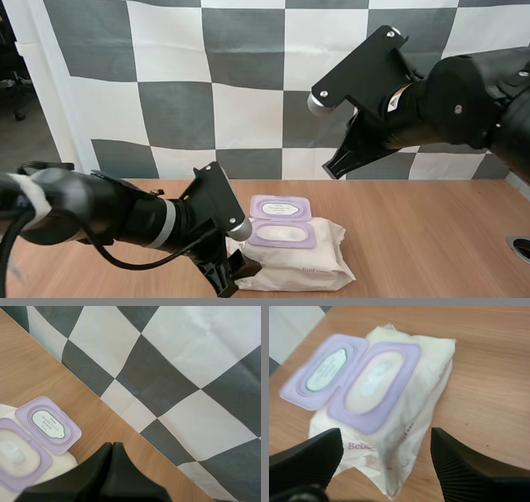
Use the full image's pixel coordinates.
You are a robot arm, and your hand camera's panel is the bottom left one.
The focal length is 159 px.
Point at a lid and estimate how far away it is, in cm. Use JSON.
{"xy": [48, 424], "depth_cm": 28.6}
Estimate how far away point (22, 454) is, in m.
0.237
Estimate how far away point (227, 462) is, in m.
0.369
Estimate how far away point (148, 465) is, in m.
0.426
